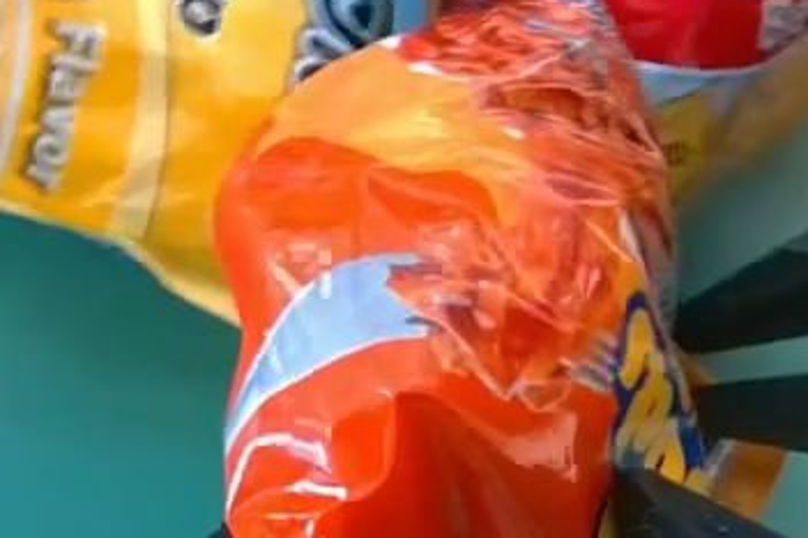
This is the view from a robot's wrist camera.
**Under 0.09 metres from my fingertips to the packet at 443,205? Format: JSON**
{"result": true}

